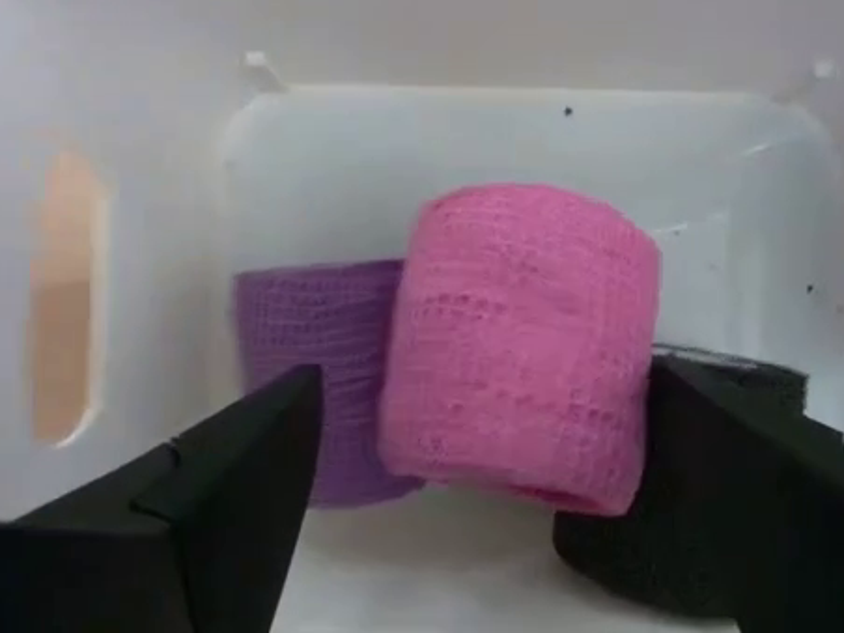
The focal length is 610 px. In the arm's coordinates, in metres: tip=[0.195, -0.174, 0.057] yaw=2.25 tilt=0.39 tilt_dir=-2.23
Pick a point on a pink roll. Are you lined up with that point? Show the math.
Pink roll: at (518, 350)
Spot straight below the gripper: (505, 398)
Offset right in the image ≈ 0.003 m
Offset up in the image ≈ 0.010 m
Image right, in the arm's axes = (cos(yaw), sin(yaw)) = (cos(2.25), sin(2.25)) = (-0.628, 0.778)
Image up, in the arm's axes = (-sin(yaw), cos(yaw)) = (-0.778, -0.628)
Move = offset right × image right + offset up × image up = 0.003 × (-0.628, 0.778) + 0.010 × (-0.778, -0.628) = (-0.010, -0.004) m
Target = tip + move = (0.195, -0.174) + (-0.010, -0.004) = (0.185, -0.178) m
Length of the move = √((-0.010)² + (-0.004)²) = 0.011 m
Lined up (within 0.02 m)? 0.011 < 0.02, so yes
